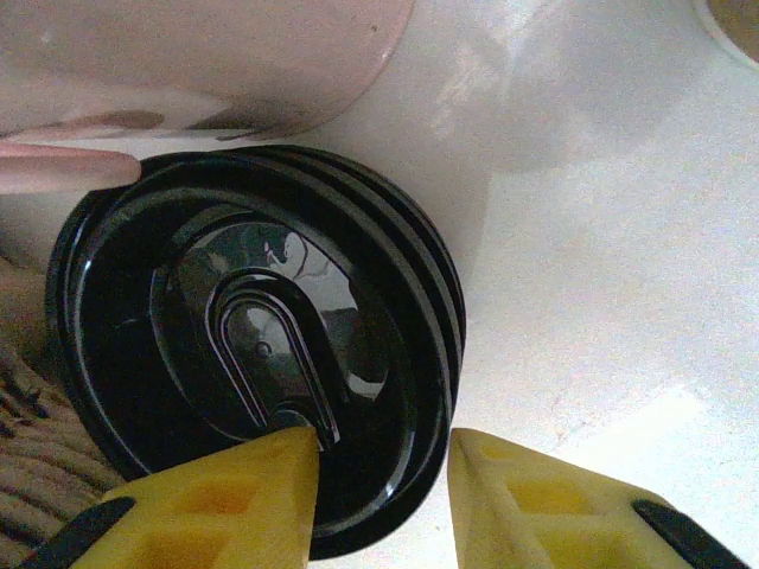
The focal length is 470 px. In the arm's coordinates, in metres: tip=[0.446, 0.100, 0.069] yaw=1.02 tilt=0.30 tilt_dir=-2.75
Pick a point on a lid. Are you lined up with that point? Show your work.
Lid: pixel (241, 295)
Going straight down, the gripper lands at: (383, 451)
Gap right in the image ≈ -0.039 m
Gap up in the image ≈ 0.024 m
Image right, in the arm's axes = (cos(yaw), sin(yaw)) = (cos(1.02), sin(1.02)) = (0.523, 0.852)
Image up, in the arm's axes = (-sin(yaw), cos(yaw)) = (-0.852, 0.523)
Move = gap right × image right + gap up × image up = -0.039 × (0.523, 0.852) + 0.024 × (-0.852, 0.523) = (-0.041, -0.021) m
New position = tip + move = (0.446, 0.100) + (-0.041, -0.021) = (0.405, 0.079) m
Length of the move = √((-0.041)² + (-0.021)²) = 0.046 m
Lined up (within 0.02 m)? 0.046 ≥ 0.02, so no
